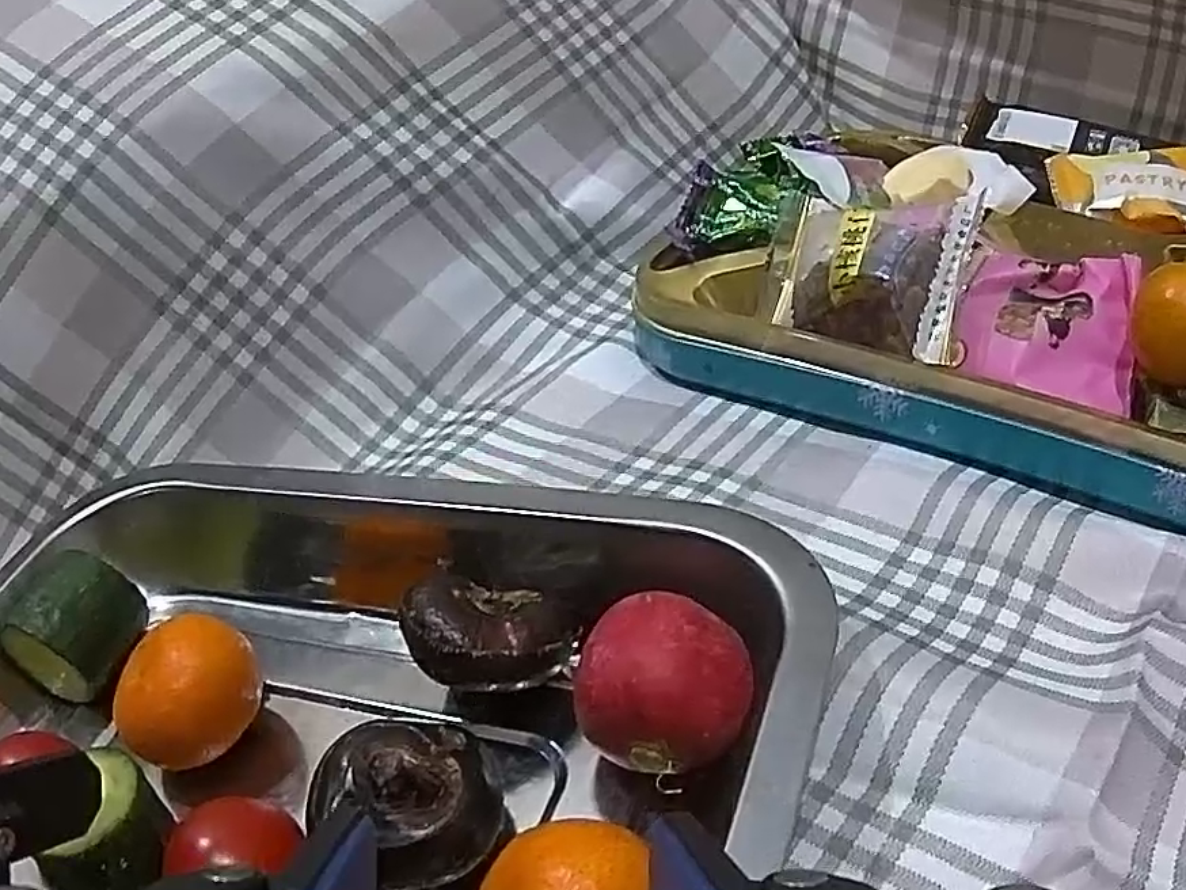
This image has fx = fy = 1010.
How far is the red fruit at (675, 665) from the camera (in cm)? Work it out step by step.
True size ≈ 3.9 cm
Edge pixels: (612, 760), (711, 612)
Apparent size = √((711 - 612)² + (760 - 612)²) = 178 px
Depth = focal length · true size / apparent size = 1010 · 3.9 / 178 = 22.1 cm
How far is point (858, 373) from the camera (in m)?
0.30
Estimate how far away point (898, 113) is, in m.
0.43
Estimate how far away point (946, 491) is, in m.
0.28
